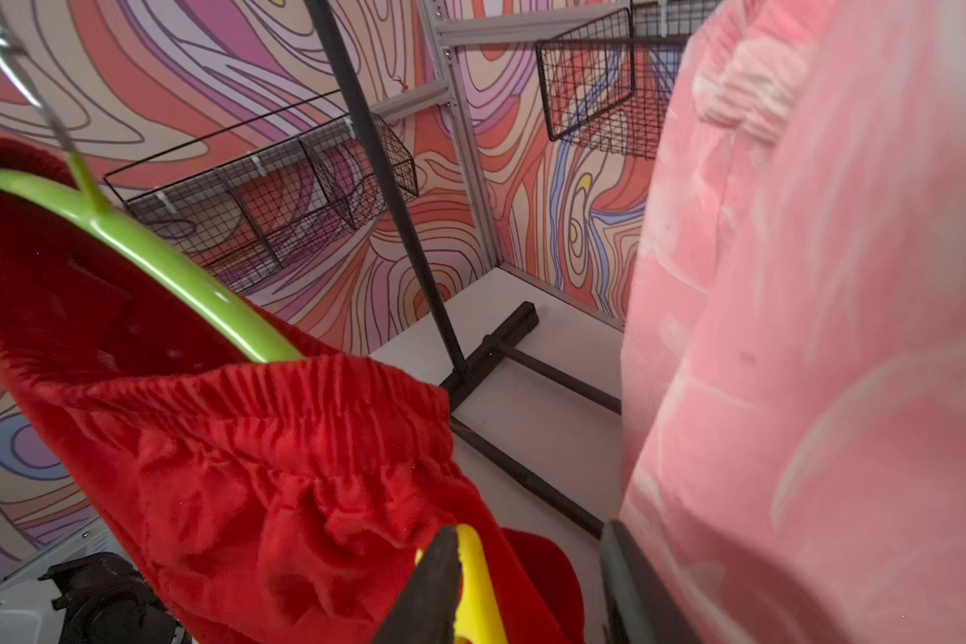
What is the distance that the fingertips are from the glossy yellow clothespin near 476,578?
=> I'd put it at 20 millimeters.
